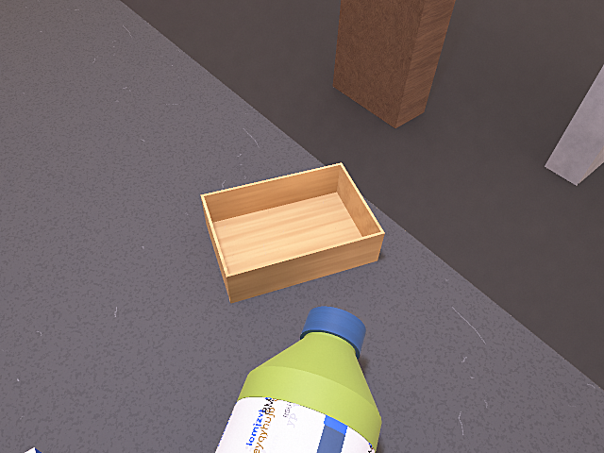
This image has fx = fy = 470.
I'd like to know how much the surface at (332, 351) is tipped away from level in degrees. approx. 35 degrees
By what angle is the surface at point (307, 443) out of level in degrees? approx. 8 degrees
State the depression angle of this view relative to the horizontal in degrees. approx. 50 degrees
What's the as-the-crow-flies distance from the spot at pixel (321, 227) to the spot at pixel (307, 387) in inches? approx. 5.7 inches
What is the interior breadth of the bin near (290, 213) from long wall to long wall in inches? approx. 2.4 inches
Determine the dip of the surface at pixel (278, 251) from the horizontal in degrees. approx. 0 degrees
